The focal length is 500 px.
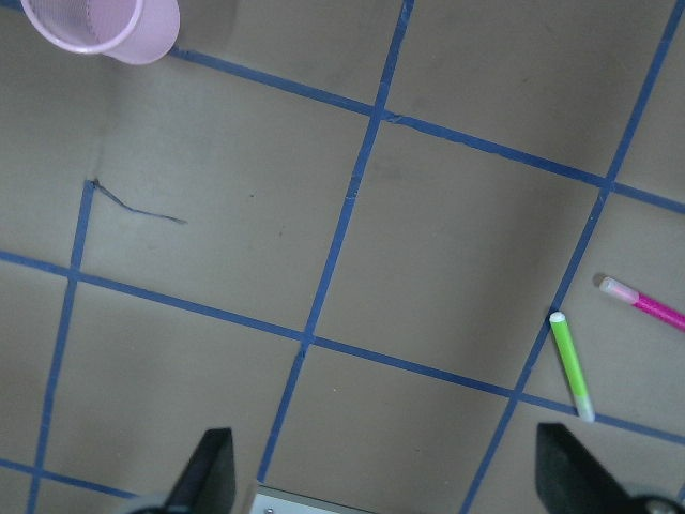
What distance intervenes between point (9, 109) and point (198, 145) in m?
0.178

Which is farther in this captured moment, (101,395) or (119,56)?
(101,395)

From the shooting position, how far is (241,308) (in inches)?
20.20

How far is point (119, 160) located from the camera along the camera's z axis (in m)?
0.475

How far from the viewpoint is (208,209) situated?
1.599ft

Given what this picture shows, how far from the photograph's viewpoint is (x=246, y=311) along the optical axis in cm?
51.4

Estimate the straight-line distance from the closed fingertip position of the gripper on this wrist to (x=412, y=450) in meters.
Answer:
0.431

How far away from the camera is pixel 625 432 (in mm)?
553

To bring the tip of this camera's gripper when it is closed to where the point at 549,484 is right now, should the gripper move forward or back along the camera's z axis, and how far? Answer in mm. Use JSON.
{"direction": "back", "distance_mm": 25}

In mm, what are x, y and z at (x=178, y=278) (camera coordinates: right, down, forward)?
(-169, 22, 505)

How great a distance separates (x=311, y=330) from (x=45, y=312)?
275mm

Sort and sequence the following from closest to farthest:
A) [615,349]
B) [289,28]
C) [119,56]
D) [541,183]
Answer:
1. [119,56]
2. [289,28]
3. [541,183]
4. [615,349]

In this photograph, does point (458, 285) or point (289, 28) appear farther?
point (458, 285)

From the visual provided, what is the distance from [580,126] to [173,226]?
15.89 inches

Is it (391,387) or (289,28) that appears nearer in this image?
(289,28)

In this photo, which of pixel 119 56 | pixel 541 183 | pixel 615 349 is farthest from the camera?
pixel 615 349

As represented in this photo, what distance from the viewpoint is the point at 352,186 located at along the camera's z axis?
484 mm

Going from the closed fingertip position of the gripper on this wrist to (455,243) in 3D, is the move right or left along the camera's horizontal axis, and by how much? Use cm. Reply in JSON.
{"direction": "right", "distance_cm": 9.9}

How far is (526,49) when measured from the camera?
1.490 feet

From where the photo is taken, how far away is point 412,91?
463 millimetres

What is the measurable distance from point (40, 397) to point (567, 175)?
0.595m

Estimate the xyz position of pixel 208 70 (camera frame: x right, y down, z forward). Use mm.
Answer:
(-125, -171, 456)

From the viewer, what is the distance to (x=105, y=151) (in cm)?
47.3

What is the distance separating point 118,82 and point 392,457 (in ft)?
1.564

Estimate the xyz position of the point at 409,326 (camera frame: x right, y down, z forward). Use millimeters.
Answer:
(67, 72, 520)

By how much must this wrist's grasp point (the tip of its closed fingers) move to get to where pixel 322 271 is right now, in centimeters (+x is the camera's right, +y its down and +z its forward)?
(-3.4, -4.3, 34.4)

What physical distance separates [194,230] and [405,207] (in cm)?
20.9
